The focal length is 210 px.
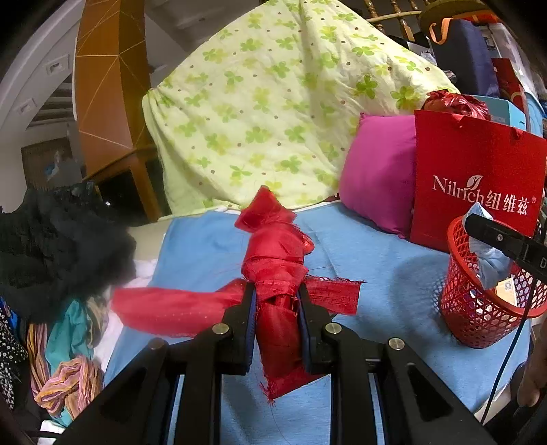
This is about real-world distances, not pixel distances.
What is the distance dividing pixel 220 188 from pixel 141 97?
78.2 centimetres

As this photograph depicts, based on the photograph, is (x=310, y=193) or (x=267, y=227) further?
(x=310, y=193)

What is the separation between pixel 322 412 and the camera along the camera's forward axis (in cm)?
19.6

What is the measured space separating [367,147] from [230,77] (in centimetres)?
80.7

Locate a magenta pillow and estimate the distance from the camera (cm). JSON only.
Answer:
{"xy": [379, 174], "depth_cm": 50.7}

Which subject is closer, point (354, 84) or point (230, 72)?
point (354, 84)

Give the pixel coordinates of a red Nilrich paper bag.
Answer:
[475, 185]

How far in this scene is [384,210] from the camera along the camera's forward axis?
0.519 meters

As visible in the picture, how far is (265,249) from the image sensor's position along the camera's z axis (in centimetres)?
12.0

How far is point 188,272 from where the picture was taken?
1.903ft

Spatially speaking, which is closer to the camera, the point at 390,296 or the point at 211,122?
the point at 390,296

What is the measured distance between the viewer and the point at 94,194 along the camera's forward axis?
794mm

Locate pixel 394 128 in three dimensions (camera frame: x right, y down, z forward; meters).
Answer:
(0.360, -0.310, 0.485)

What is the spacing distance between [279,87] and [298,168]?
45.5 centimetres

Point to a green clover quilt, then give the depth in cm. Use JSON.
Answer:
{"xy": [273, 109], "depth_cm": 93.4}

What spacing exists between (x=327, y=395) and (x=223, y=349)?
0.824ft

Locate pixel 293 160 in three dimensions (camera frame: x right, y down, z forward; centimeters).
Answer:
(10.1, -36.2, 97.7)

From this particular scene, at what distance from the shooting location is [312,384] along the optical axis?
0.239 m

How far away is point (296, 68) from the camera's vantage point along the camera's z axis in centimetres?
84.3

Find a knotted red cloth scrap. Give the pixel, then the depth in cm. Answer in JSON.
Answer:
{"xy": [275, 259], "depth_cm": 11.7}

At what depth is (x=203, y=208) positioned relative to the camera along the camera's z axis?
38.83 inches

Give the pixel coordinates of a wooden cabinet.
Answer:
(109, 96)

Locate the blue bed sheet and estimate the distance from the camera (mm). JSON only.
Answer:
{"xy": [376, 259], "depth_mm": 445}
